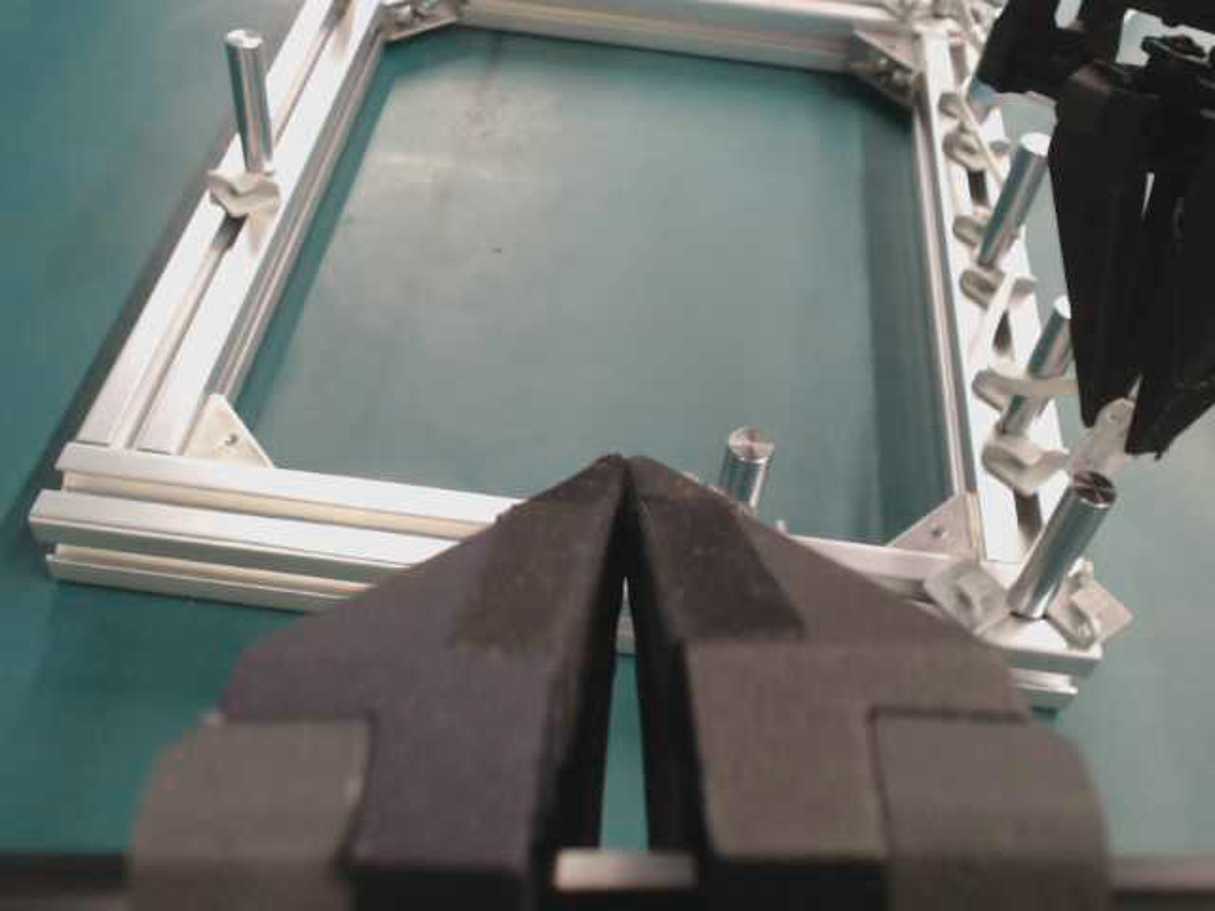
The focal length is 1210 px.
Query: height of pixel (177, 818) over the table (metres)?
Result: 0.251
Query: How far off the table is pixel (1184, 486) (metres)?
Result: 0.000
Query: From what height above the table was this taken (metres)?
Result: 0.306
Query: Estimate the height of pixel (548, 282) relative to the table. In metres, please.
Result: 0.000
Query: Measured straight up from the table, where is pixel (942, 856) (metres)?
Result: 0.254
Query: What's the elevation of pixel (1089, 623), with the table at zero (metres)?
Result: 0.029
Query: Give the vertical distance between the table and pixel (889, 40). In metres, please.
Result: 0.025
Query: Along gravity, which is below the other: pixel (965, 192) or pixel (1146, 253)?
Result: pixel (965, 192)
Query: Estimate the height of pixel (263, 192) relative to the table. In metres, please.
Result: 0.034
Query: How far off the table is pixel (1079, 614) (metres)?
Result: 0.028
